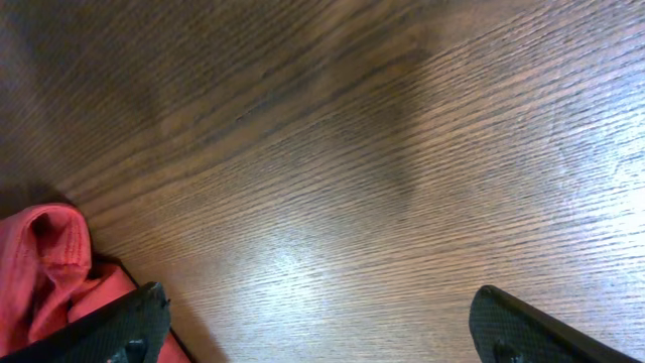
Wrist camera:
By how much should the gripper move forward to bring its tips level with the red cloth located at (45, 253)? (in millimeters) 92 millimeters.
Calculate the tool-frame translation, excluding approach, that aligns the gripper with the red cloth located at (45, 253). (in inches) Left 6.7 inches; down 2.1 inches.
